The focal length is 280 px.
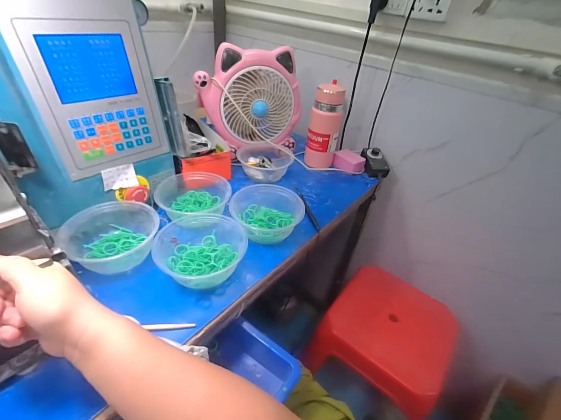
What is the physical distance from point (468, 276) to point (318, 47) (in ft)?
2.702

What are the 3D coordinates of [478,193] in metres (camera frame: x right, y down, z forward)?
(0.522, -0.043, 0.729)

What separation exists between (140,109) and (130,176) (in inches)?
4.56

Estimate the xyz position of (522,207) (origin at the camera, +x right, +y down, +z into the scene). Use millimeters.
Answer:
(469, -5, 535)

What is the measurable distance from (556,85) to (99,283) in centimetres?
84.9

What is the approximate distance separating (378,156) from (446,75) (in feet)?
0.797

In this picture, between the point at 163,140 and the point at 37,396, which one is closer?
the point at 37,396

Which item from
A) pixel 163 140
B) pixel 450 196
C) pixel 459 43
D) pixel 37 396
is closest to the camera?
pixel 37 396

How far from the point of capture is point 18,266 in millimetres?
235

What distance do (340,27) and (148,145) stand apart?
578 mm

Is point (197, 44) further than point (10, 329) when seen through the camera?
Yes

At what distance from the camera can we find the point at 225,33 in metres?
0.937

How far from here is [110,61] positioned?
0.406 meters

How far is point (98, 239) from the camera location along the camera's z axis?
46.0cm

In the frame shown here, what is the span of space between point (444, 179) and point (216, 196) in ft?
2.486

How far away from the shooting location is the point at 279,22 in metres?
0.839

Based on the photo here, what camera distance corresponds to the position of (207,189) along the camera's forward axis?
60.8 centimetres

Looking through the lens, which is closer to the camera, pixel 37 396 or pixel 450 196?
pixel 37 396

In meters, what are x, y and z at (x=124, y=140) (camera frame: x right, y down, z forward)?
(-0.256, -0.114, 0.455)

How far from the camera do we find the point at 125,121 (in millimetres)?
445

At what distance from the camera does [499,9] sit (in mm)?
545

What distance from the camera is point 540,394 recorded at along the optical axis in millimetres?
736

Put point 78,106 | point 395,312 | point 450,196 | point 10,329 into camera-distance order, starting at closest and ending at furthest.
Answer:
1. point 10,329
2. point 78,106
3. point 395,312
4. point 450,196
